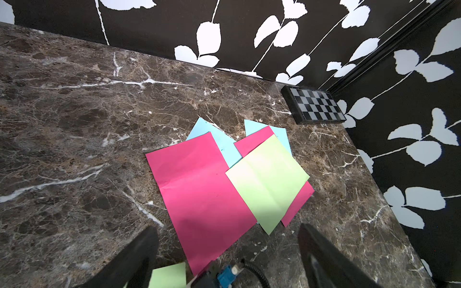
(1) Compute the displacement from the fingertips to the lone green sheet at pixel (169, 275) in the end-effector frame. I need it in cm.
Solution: Left: 5.8 cm; down: 10.4 cm; forward: 2.7 cm
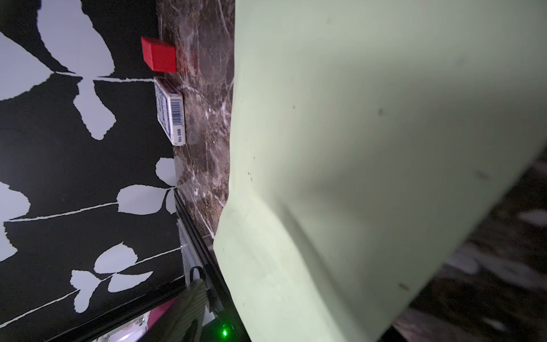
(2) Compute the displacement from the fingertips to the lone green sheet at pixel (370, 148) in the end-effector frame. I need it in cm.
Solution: Right: 3.7 cm; up: 6.4 cm; forward: 0.6 cm
